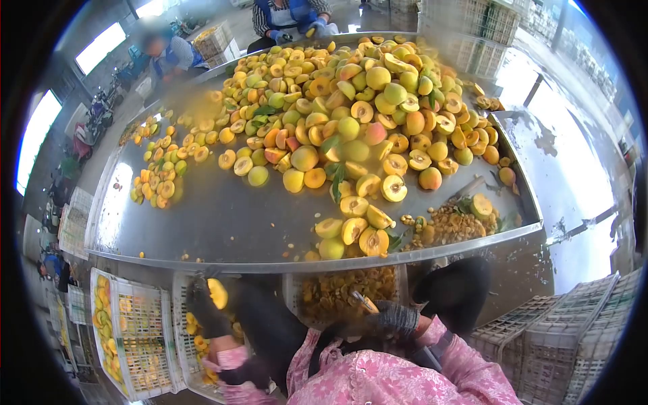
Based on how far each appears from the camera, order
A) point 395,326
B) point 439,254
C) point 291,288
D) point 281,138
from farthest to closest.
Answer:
point 291,288 > point 281,138 > point 439,254 > point 395,326

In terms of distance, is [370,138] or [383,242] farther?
[370,138]

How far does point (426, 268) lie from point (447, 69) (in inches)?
31.56

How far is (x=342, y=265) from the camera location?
1.282ft

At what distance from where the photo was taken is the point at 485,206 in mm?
400

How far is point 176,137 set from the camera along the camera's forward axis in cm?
78.4

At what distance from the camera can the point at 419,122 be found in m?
0.47

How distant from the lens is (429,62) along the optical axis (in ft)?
1.65

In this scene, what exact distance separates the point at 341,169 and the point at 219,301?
0.39m

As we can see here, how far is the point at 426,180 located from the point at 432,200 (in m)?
0.05

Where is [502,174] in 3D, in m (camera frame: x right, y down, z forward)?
(0.504, -0.096, 0.463)

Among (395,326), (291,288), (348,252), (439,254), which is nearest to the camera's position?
(395,326)

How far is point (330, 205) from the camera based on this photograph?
50.2 cm

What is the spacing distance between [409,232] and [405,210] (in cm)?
5.5

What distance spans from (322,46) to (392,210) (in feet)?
3.23

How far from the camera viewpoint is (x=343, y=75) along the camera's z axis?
1.540 feet

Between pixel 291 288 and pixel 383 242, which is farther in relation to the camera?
pixel 291 288

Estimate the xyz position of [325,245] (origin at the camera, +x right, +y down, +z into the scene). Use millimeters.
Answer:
(-15, 83, 443)

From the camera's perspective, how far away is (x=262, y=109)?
615 mm

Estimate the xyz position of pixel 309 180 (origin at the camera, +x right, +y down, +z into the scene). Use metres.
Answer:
(-0.058, -0.065, 0.507)

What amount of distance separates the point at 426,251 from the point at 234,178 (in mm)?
570

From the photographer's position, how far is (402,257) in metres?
0.38

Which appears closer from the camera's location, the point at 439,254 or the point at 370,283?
the point at 439,254
